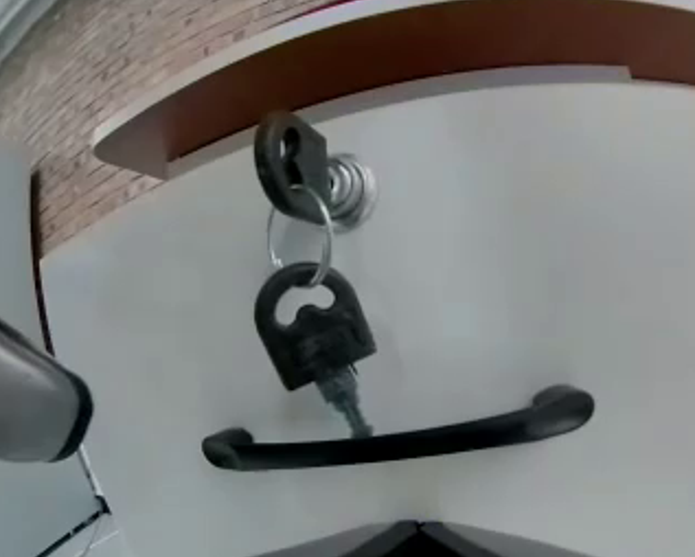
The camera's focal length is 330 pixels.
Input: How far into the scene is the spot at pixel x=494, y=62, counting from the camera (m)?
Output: 0.178m
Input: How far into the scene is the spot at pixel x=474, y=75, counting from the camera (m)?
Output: 0.188m
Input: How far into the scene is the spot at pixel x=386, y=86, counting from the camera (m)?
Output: 0.204m
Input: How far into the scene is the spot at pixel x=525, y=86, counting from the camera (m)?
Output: 0.179m
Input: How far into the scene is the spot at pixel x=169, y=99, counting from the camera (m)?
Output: 0.186m
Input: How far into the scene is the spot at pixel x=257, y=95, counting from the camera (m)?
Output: 0.200m
